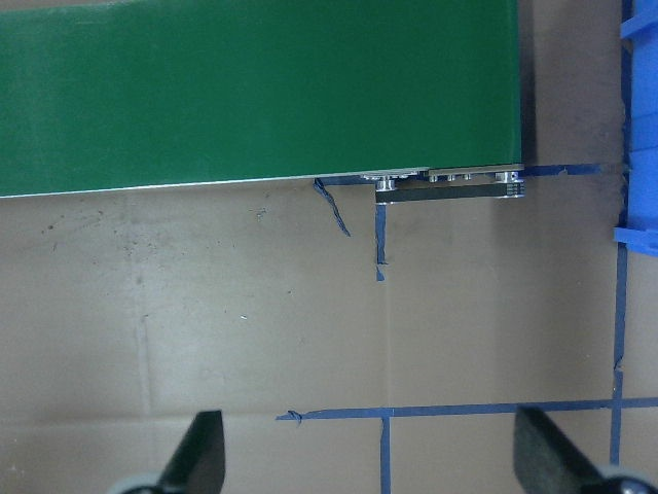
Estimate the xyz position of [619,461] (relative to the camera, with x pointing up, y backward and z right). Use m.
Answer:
(-0.223, -0.494, 0.300)

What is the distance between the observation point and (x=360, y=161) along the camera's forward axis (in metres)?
0.393

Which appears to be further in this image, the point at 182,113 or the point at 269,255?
the point at 269,255

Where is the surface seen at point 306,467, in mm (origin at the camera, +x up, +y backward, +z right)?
(-231, -501, -25)

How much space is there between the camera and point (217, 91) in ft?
1.283

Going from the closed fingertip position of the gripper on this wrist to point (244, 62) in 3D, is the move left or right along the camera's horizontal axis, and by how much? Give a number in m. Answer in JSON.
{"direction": "left", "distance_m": 0.082}

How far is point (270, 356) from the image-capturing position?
1.601 feet

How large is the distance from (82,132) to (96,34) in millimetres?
80

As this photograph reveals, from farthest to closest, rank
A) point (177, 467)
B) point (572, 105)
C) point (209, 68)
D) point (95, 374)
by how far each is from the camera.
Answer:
point (95, 374) > point (572, 105) > point (209, 68) > point (177, 467)

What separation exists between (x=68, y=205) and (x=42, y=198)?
27mm

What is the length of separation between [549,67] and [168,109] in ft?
1.146

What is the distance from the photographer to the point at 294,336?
0.485 metres

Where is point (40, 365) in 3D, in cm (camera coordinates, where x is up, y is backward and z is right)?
(-12.3, -49.3, -30.1)

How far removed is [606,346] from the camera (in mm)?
480

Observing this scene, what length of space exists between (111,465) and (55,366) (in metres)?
0.121

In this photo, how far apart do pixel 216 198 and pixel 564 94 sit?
0.348m

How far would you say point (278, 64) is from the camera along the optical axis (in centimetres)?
38.8

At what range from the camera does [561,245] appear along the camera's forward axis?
18.48 inches

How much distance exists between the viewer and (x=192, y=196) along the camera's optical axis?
47.1 cm

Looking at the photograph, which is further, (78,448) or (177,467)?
(78,448)

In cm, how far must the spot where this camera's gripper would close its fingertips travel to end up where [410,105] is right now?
29.1

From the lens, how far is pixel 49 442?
0.503 m

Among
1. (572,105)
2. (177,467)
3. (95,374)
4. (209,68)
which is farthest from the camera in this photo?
(95,374)

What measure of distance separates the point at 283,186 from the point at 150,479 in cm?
34.0

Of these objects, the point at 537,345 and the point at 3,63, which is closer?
the point at 3,63

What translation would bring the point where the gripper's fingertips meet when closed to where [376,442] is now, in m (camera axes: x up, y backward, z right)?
(-0.145, -0.336, 0.036)

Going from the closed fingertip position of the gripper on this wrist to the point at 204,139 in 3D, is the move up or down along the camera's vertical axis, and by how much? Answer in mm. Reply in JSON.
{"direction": "up", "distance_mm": 146}
